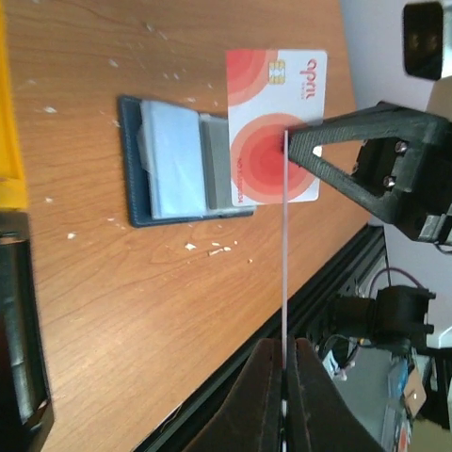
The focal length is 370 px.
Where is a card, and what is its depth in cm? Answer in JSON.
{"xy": [276, 87], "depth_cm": 19.5}
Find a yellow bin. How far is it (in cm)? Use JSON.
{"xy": [2, 187], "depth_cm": 17.3}
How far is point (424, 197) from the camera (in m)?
0.216
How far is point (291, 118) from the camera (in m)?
0.205
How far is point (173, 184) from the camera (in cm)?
31.1
